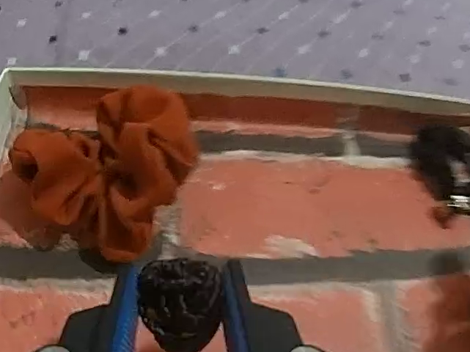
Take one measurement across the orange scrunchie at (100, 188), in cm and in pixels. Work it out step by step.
Actual size ~ 7.6 cm
Edges: (36, 214), (195, 143)
Apparent size = sqrt((195 - 36)**2 + (214 - 143)**2) = 174 px
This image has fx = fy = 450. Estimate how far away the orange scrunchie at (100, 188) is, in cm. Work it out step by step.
Depth = focal length * actual size / apparent size = 450 * 7.6 / 174 = 19.7 cm
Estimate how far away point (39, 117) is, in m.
0.26
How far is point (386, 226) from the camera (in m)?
0.23
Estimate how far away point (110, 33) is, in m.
0.32
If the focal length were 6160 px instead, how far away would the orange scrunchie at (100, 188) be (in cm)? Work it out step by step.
Depth = focal length * actual size / apparent size = 6160 * 7.6 / 174 = 269.1 cm
